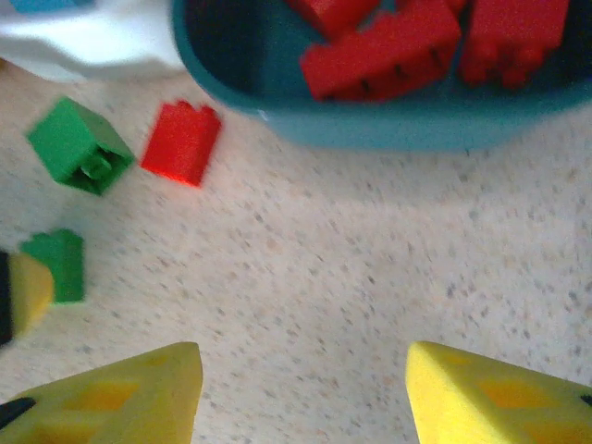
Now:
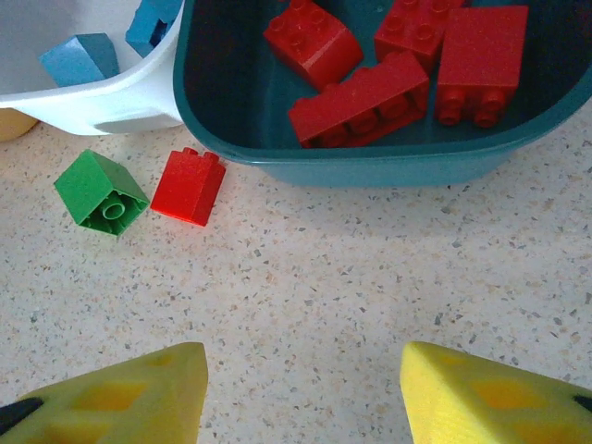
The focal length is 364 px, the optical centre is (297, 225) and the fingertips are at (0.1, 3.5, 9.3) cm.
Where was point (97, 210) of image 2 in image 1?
[78, 167]
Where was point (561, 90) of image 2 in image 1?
out of view
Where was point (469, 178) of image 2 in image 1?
[491, 144]
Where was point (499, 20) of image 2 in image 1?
out of view
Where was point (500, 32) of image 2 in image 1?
out of view
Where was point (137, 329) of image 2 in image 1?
[126, 297]
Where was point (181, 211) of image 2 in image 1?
[173, 170]
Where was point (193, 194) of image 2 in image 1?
[187, 152]
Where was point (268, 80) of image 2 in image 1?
[271, 24]
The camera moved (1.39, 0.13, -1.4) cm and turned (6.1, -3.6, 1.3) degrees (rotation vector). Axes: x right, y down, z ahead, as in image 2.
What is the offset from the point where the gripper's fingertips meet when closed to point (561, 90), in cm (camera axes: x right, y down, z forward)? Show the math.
Same point in image 1: out of view, so can't triangulate
Depth by eye ≈ 12.4 cm
Right of the camera = (x − centre x) × depth ÷ focal length = (561 − 297) × 12.4 ÷ 364 = 9.0 cm
Down from the camera = (y − centre y) × depth ÷ focal length = (90 − 225) × 12.4 ÷ 364 = -4.6 cm
From the fingertips = (right, down, depth) − fingertips = (9.0, -4.6, 12.4) − (0.1, 3.5, 9.3) = (8.9, -8.1, 3.1) cm
Would the fingertips close on that exact spot? no
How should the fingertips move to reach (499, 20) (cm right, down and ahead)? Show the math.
Same point in image 1: out of view, so can't triangulate
Depth by eye ≈ 15.4 cm
Right of the camera ≈ 8.7 cm
Down from the camera ≈ -8.8 cm
From the fingertips = (right, down, depth) − fingertips = (8.7, -8.8, 15.4) − (0.1, 3.5, 9.3) = (8.6, -12.3, 6.1) cm
Would the fingertips close on that exact spot? no
